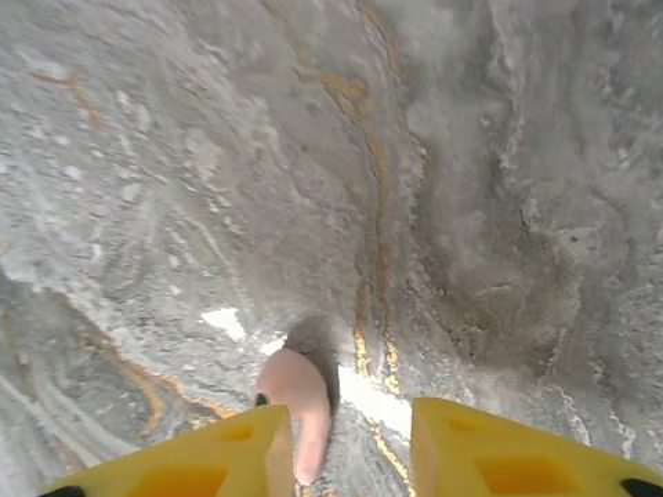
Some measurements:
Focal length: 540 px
<question>Which of these two is further from the camera: the point at 636,217, the point at 245,488?
(1) the point at 636,217 (2) the point at 245,488</question>
<answer>1</answer>
<question>Where along the depth axis is the table near 522,166, counting from the camera?
(1) 9 centimeters (2) 6 centimeters</question>
<answer>1</answer>
<question>camera to the point at 479,436 distance pls
(1) 16 centimeters (2) 70 centimeters (3) 8 centimeters (4) 33 centimeters</question>
<answer>3</answer>
<question>distance camera the point at 216,91
(1) 4 centimeters (2) 11 centimeters (3) 7 centimeters (4) 3 centimeters</question>
<answer>2</answer>
<question>Tell me how far into the scene the point at 644,207 sits, measured from the camera.
(1) 9 centimeters (2) 4 centimeters (3) 19 centimeters (4) 2 centimeters</question>
<answer>1</answer>
